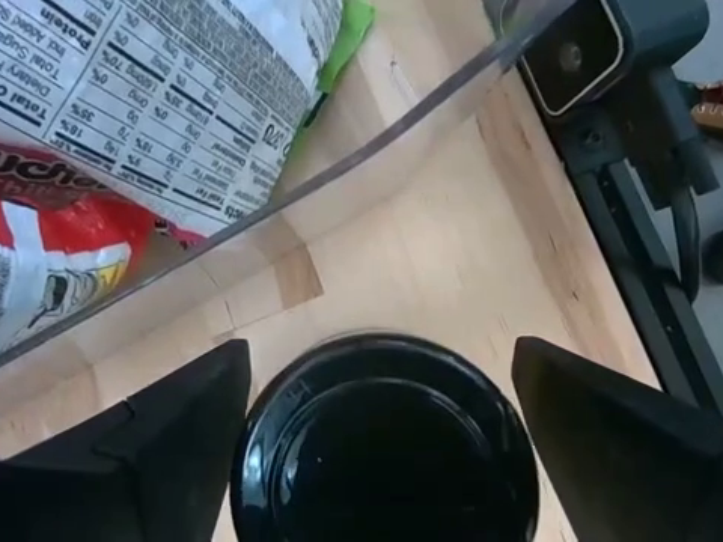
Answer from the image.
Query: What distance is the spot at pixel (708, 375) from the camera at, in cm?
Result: 17.4 cm
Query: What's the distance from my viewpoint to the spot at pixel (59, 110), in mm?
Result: 99 mm
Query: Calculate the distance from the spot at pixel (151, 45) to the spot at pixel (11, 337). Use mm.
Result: 66 mm
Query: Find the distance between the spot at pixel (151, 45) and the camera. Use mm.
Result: 103 mm
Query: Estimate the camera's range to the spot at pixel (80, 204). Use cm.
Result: 11.8 cm
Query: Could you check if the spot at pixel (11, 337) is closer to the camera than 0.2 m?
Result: yes
